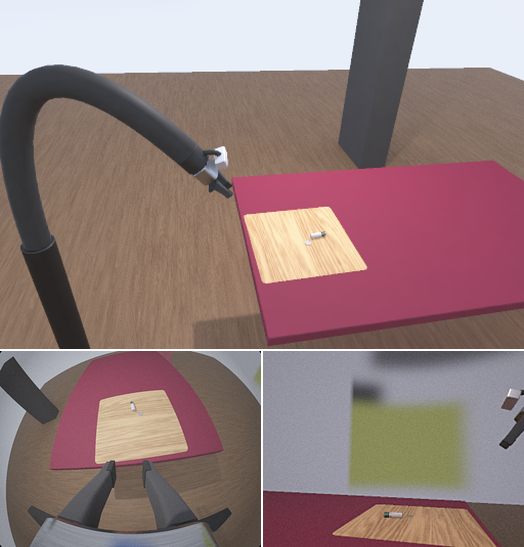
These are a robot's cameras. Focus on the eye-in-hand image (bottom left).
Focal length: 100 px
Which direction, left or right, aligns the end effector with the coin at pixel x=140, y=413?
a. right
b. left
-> a
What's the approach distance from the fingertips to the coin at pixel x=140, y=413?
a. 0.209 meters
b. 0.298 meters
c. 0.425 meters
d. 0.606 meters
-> b
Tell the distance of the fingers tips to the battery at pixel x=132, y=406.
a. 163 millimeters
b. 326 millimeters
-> b
